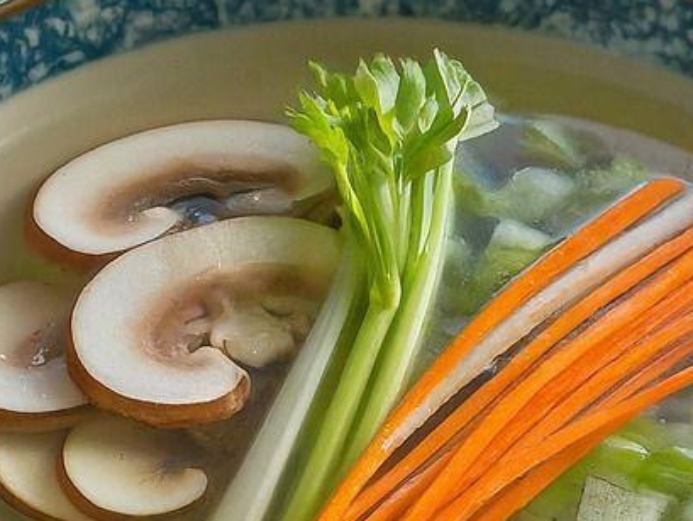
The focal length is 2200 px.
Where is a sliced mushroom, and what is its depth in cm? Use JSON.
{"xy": [173, 185], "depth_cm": 41.6}
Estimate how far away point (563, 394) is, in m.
0.36
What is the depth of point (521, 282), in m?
0.39
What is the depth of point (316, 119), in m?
0.39
